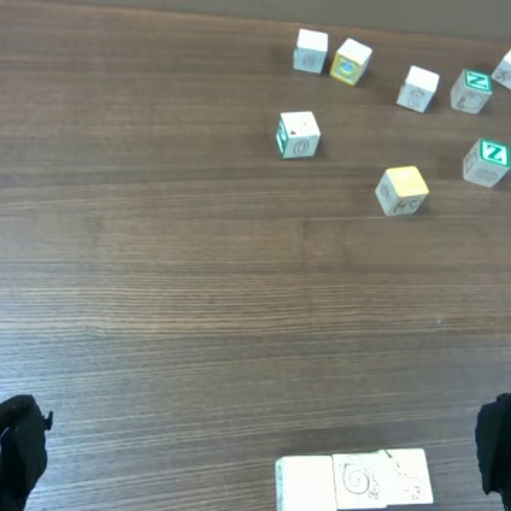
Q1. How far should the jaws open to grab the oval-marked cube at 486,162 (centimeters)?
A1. roughly 3.9 centimeters

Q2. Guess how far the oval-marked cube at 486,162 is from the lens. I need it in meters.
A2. About 0.424 meters.

